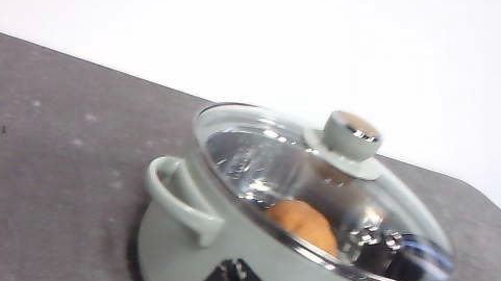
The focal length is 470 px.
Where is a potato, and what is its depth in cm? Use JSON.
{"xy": [303, 224], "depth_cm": 38.7}
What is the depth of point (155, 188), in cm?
30.5
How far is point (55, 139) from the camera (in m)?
0.535
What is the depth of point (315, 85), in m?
0.924
